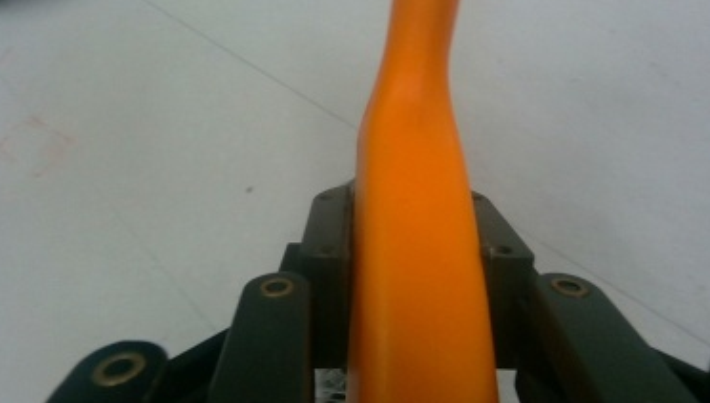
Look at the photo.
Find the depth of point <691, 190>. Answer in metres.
0.132m
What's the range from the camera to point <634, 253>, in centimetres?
12.7cm
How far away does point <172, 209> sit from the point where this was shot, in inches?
6.8in
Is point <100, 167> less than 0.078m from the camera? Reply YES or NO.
NO
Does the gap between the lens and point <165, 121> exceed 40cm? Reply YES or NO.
NO
